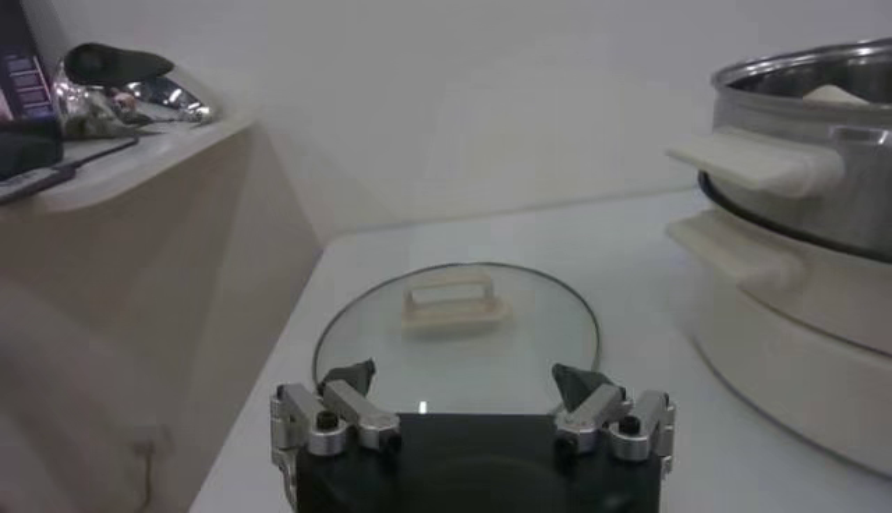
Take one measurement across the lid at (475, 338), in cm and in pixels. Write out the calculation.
Real size: about 28.3 cm
Edges: (321, 338), (598, 338)
Apparent size = 598 - 321 = 277 px
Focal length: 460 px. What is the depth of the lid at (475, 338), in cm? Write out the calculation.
Depth = focal length * real size / apparent size = 460 * 28.3 / 277 = 47.0 cm
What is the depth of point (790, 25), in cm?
59.5
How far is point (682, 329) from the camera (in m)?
0.427
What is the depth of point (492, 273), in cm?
55.7
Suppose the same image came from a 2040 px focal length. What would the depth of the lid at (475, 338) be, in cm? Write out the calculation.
Depth = focal length * real size / apparent size = 2040 * 28.3 / 277 = 208.4 cm
